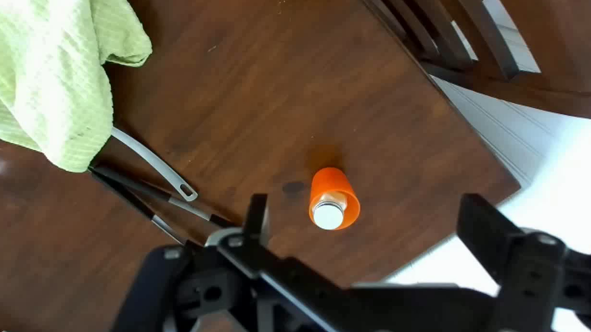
- What's the range from the camera to the spot at x=338, y=23?
- Somewhere near 47.9 centimeters.
- Which of these two is further from the camera: the spot at x=268, y=301, the spot at x=372, y=157?
- It's the spot at x=372, y=157.
- Is the spot at x=281, y=18 nearer the camera than the spot at x=408, y=131 is?
- yes
- i need the depth for the spot at x=155, y=6
- Roughly 45.9 centimeters from the viewpoint.
- depth from camera for the spot at x=189, y=153
- Approximately 57.8 centimeters.
- How long would a straight line from the spot at x=268, y=301 to the spot at x=338, y=23 be?
- Looks like 45.4 centimeters.
